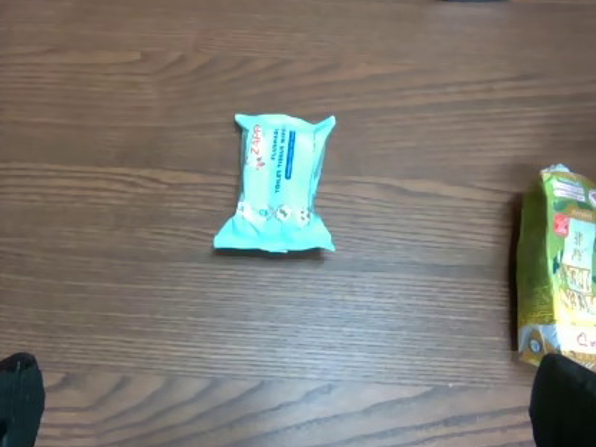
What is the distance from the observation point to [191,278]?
34.7cm

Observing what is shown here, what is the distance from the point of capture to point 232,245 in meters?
0.338

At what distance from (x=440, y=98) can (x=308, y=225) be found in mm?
190

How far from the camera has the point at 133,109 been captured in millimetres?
400

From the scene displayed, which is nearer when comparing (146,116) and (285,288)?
(285,288)

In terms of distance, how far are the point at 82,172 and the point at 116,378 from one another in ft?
0.551

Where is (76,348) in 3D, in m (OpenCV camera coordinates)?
(-0.156, 0.088, 0.322)

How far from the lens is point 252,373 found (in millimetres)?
325

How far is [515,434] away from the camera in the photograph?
0.322 m

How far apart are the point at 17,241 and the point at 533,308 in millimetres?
381

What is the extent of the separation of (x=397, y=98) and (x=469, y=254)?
15.5 cm

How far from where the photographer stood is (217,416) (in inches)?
12.30

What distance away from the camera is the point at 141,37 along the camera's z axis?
16.99 inches

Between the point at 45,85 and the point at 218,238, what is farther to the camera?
the point at 45,85

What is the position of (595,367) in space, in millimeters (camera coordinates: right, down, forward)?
(196, 95, 314)

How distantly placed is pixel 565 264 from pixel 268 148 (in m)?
0.224

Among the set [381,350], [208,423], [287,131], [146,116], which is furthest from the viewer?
[146,116]

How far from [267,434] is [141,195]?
20.3 centimetres

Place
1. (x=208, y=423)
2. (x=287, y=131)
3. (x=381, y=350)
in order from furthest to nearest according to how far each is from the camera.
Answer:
1. (x=287, y=131)
2. (x=381, y=350)
3. (x=208, y=423)

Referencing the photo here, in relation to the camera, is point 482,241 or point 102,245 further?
point 482,241

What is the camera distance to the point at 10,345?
31.9 centimetres

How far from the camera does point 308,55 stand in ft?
1.435

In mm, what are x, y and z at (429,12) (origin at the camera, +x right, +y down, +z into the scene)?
(132, -213, 469)
